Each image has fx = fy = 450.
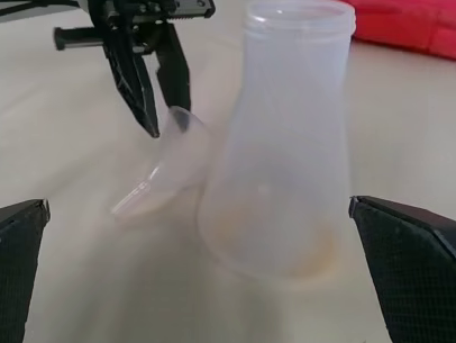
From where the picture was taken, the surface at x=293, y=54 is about 195 millimetres away.
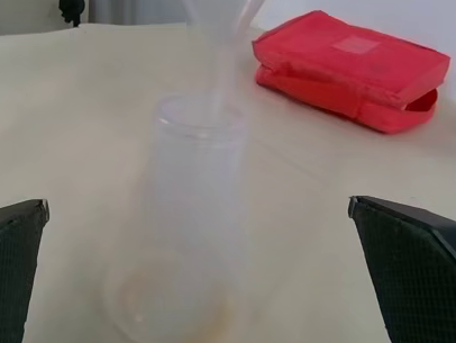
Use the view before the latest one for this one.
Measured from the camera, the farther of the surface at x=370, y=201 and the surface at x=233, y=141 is the surface at x=233, y=141.
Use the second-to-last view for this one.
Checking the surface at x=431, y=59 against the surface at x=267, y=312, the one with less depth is the surface at x=267, y=312.
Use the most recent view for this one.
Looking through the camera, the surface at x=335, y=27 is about 741 millimetres away.
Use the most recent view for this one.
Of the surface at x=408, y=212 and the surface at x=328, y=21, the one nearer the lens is the surface at x=408, y=212.
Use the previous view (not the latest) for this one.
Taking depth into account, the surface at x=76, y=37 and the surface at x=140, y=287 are 167 millimetres apart.
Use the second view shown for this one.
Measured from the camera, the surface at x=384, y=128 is 593 millimetres away.
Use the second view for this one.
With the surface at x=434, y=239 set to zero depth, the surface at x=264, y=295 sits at 226 millimetres.
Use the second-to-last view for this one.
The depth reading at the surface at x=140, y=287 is 238 millimetres.
